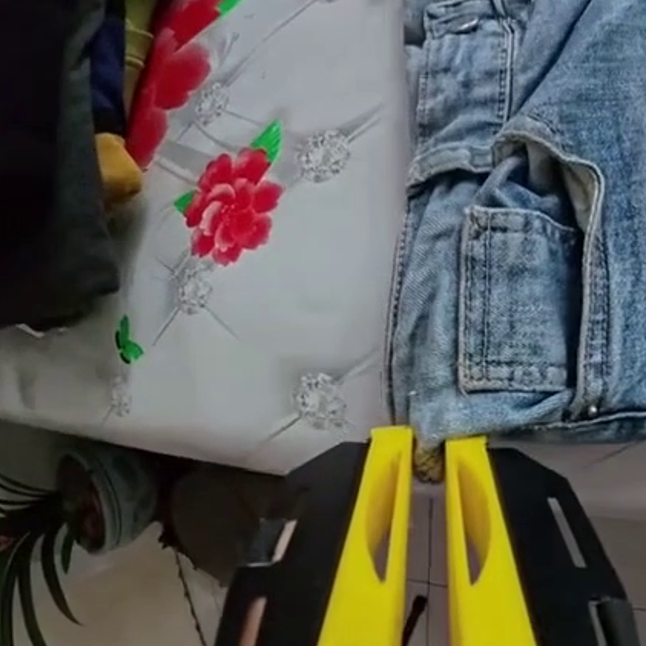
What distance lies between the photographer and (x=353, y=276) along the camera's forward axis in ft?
0.92

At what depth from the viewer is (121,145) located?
0.35 meters

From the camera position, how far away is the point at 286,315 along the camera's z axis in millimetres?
302

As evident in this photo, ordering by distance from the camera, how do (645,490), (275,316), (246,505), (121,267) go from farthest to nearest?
(246,505), (121,267), (275,316), (645,490)

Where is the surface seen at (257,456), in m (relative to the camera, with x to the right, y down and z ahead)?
(-0.055, 0.101, 0.331)

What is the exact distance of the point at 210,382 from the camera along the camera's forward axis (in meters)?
0.34

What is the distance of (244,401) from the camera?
0.32m

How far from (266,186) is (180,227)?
8.9cm

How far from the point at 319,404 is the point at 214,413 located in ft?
0.33

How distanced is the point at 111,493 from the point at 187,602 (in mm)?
1403

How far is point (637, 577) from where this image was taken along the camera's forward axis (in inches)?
32.98

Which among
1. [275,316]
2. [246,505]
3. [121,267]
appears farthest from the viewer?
[246,505]

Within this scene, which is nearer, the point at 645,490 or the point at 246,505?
the point at 645,490

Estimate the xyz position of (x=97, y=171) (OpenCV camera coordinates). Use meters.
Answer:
(-0.176, -0.122, 0.315)

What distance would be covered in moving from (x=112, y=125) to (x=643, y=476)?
1.555 feet

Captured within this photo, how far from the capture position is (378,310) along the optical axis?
10.57 inches

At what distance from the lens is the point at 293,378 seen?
298 millimetres

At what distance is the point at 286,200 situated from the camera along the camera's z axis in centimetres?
31.0

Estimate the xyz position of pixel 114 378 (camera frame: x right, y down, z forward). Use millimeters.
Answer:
(-206, 43, 407)

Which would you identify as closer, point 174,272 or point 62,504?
point 174,272

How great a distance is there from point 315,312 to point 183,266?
0.441 ft

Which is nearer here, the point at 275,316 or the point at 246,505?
the point at 275,316

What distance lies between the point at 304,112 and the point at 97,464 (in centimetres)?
106.1
